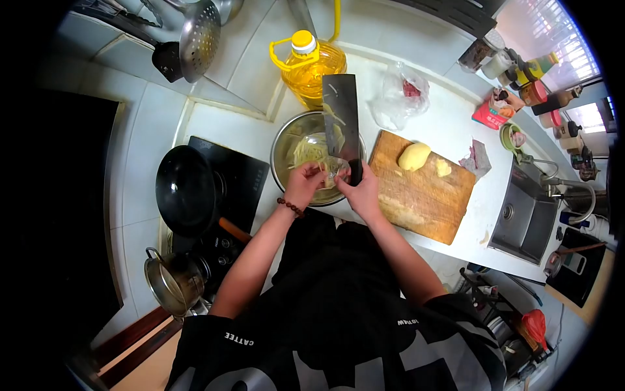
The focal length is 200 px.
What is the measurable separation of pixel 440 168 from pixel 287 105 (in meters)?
0.578

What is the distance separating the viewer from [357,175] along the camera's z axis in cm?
42.6

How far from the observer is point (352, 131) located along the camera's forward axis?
1.285 feet

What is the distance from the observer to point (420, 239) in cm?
61.2

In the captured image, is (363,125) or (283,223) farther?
(363,125)

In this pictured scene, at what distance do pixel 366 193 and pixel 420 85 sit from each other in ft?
1.190

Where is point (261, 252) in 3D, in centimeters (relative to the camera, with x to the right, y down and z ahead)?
(-10.6, 11.6, 35.6)

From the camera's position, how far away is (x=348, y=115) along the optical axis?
379 mm

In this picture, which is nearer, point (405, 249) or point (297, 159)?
point (405, 249)

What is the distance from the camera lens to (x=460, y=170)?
1.845 feet

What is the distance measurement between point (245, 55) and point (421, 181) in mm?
635

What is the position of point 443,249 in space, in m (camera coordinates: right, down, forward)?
(0.443, 0.204, 0.584)

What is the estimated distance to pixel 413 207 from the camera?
23.65 inches

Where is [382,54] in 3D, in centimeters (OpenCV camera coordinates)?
(22.9, -48.4, 56.2)

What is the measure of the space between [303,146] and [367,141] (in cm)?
21.3

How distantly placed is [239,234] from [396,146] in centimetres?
55.0

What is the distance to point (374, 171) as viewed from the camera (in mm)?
613

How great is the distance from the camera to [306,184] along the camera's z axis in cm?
43.2

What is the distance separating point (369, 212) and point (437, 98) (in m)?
0.511

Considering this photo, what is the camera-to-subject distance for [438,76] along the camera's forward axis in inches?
20.83
